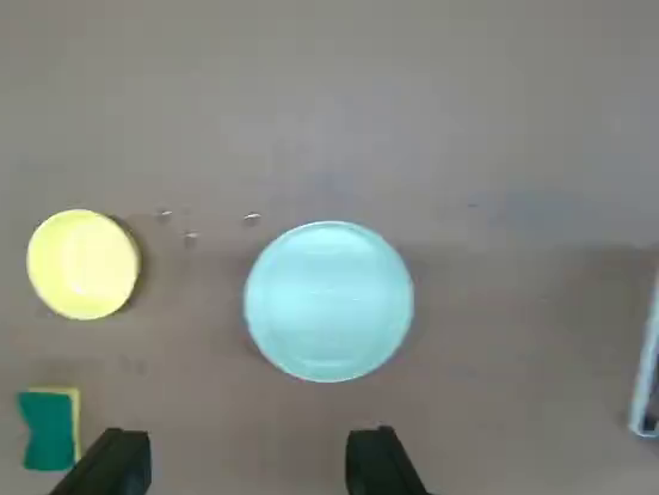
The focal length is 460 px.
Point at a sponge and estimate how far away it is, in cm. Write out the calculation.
Location: (50, 409)
Edge pixels: (31, 429), (78, 428)
Size in pixels = √((78 - 31)² + (429 - 428)²) = 47 px
Physical size ≈ 6.0 cm
Depth = focal length · physical size / size in pixels = 460 · 6.0 / 47 = 58.7 cm
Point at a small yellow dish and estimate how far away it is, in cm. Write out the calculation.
Location: (81, 256)
Edge pixels: (41, 223), (122, 304)
Size in pixels = √((122 - 41)² + (304 - 223)²) = 115 px
Physical size ≈ 12.0 cm
Depth = focal length · physical size / size in pixels = 460 · 12.0 / 115 = 48.0 cm
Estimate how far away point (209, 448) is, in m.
0.580
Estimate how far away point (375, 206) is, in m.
0.508
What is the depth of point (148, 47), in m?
0.487
